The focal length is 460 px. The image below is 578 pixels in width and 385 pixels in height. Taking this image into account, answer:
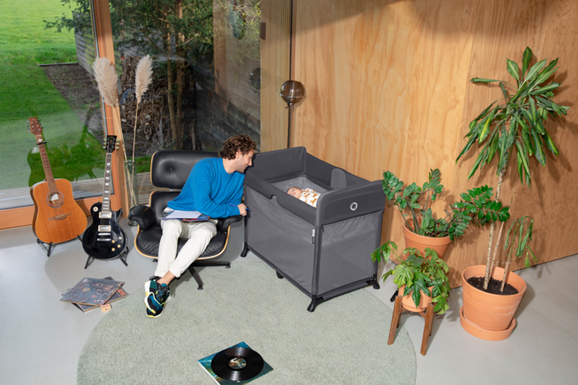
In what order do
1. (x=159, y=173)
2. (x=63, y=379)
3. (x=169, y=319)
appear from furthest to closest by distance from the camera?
(x=159, y=173) → (x=169, y=319) → (x=63, y=379)

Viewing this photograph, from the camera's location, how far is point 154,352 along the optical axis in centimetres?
269

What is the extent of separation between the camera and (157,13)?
157 inches

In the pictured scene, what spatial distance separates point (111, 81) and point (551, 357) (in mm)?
3775

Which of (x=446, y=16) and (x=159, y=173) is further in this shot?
(x=159, y=173)

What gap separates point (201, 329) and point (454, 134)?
6.64ft

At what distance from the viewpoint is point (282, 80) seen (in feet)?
14.8

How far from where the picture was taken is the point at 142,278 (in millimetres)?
3449

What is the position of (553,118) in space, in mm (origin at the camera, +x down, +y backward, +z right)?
(-525, -3244, 1865)

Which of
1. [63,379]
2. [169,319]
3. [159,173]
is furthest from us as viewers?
[159,173]

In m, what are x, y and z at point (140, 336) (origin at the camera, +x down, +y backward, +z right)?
(0.88, -2.82, -0.91)

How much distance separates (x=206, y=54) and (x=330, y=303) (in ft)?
8.35

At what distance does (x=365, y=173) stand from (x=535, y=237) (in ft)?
4.65

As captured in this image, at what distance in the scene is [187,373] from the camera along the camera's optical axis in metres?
2.54

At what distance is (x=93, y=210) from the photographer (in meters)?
3.58

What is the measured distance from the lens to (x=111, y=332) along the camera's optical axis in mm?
2838

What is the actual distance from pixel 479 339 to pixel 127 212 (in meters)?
3.28

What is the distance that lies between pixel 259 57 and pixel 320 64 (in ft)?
2.16

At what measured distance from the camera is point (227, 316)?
9.93ft

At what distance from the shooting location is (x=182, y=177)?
3.66m

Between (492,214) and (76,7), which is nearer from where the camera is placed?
(492,214)

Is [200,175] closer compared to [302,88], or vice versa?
[200,175]

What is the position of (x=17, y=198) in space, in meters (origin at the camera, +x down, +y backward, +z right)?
(0.05, -4.10, -2.42)
